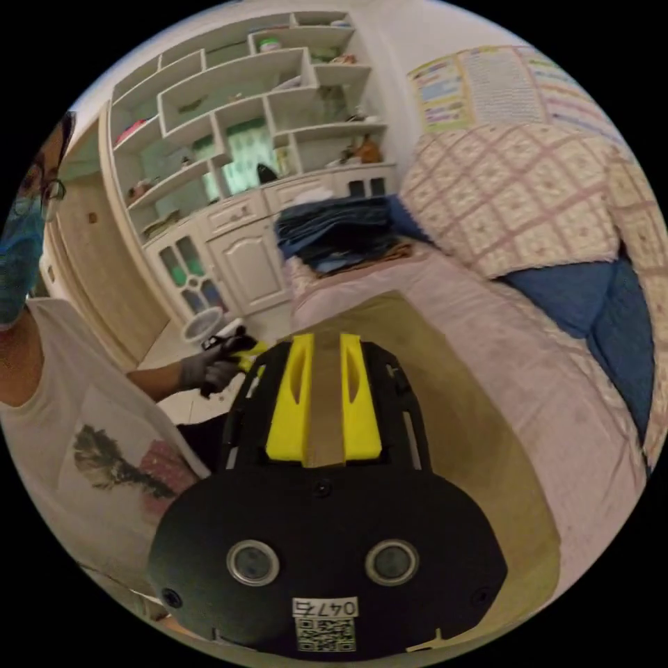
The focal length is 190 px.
Operator: Checking: how far is the surface at (395, 280) from the surface at (218, 289)?
Robot: Around 1.50 m.
Operator: is the surface at (371, 181) more distant from the lens than the surface at (170, 333)
Answer yes or no.
Robot: No.
Operator: Estimate how far from the lens the surface at (197, 339) is.
Robot: The camera is 1.12 m from the surface at (197, 339).
Operator: How much more distant from the viewpoint is the surface at (273, 269) than the surface at (395, 280)?
Robot: About 0.90 m further away.
Operator: Need depth of the surface at (218, 289) from the camera.
Robot: Its depth is about 1.49 m.
Operator: How far does the camera sit from the surface at (499, 364)?
Robot: 0.34 m from the camera.
Operator: What's the straight distance from the surface at (197, 339) over to the surface at (273, 269)?
Robot: Close to 0.82 m.
